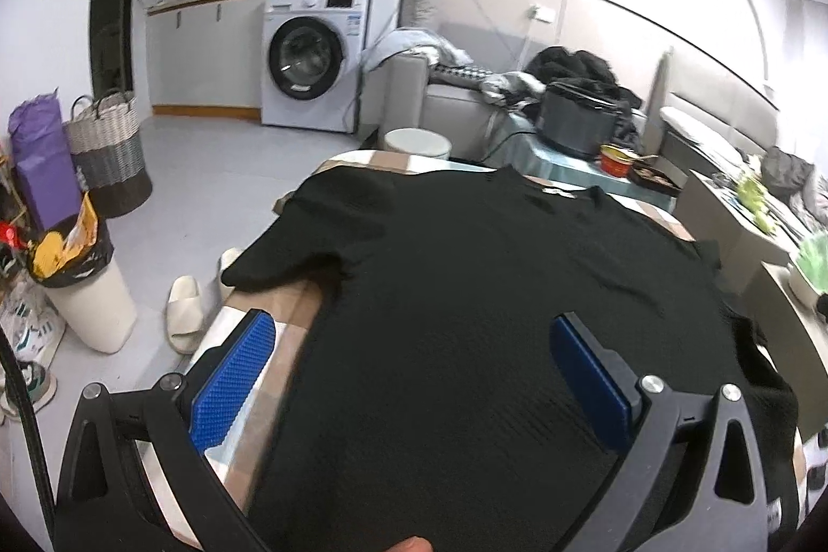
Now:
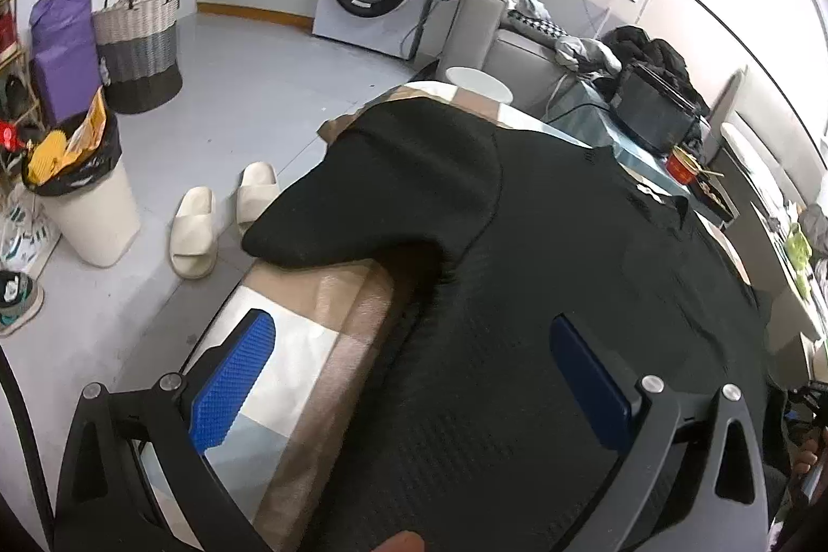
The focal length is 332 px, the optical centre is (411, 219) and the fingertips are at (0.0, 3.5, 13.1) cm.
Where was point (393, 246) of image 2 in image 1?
[315, 266]
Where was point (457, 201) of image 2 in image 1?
[360, 232]
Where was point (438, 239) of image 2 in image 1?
[341, 257]
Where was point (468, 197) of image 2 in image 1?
[369, 228]
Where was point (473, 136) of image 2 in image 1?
[376, 187]
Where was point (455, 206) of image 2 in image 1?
[359, 235]
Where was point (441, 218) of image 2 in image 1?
[347, 244]
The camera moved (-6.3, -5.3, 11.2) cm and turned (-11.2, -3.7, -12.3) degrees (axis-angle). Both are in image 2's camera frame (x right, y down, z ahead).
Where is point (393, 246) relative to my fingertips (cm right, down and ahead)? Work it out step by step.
Match in image 1: (315, 266)
Lens distortion: small
With the camera's turn undone = (315, 266) rotated by (11.2, 3.7, 12.3) degrees = (337, 182)
Parallax in y = 182 - 246 = -64 px
Pixels from centre = 182 - 219 = -37 px
Depth = (focal length · move down - pixels from centre · move ahead) / parallax = (332 · (-5.3) - (-37) · 11.2) / (-64) = (-1759.6 - (-414.4)) / (-64) = -1345.2 / (-64) = 21.0 cm
Right of the camera = (x - centre x) · depth / focal length = (393 - 411) · 21.0 / 332 = -1.1 cm
Down from the camera = (y - centre y) · depth / focal length = (246 - 219) · 21.0 / 332 = 1.7 cm
From the fingertips = (right, down, depth) - fingertips = (-1.1, 1.7, 21.0) - (0.0, 3.5, 13.1) = (-1.1, -1.8, 7.9) cm
Between the fingers? no
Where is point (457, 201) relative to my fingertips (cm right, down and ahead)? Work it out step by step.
Match in image 1: (360, 232)
Lens distortion: small
With the camera's turn undone = (360, 232) rotated by (11.2, 3.7, 12.3) degrees = (386, 158)
Parallax in x = 386 - 457 = -71 px
Pixels from centre = 386 - 411 = -25 px
Depth = (focal length · move right - pixels from centre · move ahead) / parallax = (332 · (-6.3) - (-25) · 11.2) / (-71) = (-2091.6 - (-280)) / (-71) = -1811.6 / (-71) = 25.5 cm
Right of the camera = (x - centre x) · depth / focal length = (457 - 411) · 25.5 / 332 = 3.5 cm
Down from the camera = (y - centre y) · depth / focal length = (201 - 219) · 25.5 / 332 = -1.4 cm
From the fingertips = (right, down, depth) - fingertips = (3.5, -1.4, 25.5) - (0.0, 3.5, 13.1) = (3.5, -4.9, 12.4) cm
Between the fingers? no
